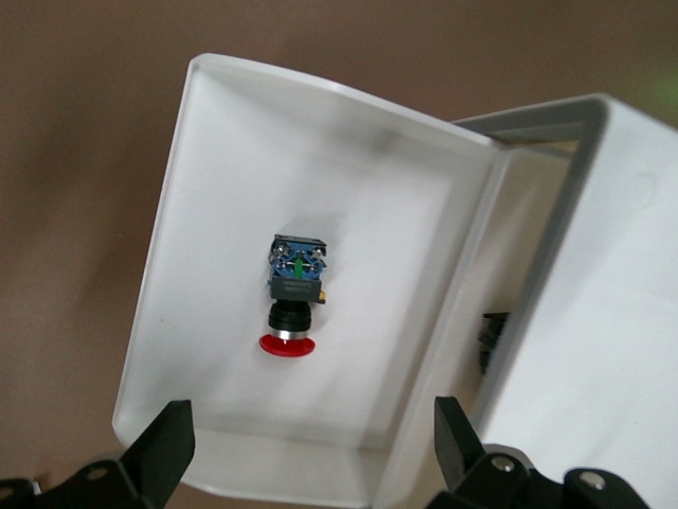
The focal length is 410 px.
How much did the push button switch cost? The photo doesn't show what it cost, so I can't tell.
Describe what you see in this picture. A push button switch with a red cap and a blue and black body lies in a white bin on a brown surface, with another white container to the right and two black gripper fingers at the bottom edge.
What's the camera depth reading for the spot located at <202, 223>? 267 millimetres
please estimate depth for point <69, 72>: 359 millimetres
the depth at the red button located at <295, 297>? 273 millimetres
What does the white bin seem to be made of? It seems to be made of smooth, hard plastic.
